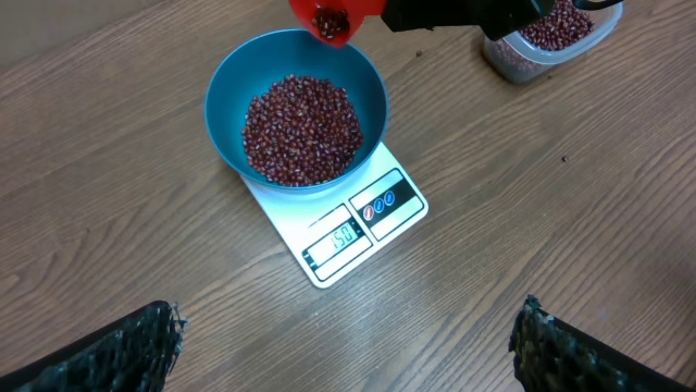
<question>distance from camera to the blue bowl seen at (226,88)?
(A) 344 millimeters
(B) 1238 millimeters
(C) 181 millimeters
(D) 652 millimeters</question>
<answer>(A)</answer>
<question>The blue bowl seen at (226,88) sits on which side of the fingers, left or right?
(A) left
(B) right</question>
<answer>(A)</answer>
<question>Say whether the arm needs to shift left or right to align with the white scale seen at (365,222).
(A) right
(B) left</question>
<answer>(A)</answer>
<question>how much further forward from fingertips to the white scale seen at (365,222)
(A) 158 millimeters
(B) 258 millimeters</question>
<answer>(B)</answer>
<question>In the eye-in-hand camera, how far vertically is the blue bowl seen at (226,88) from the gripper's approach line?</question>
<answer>16 millimeters up</answer>
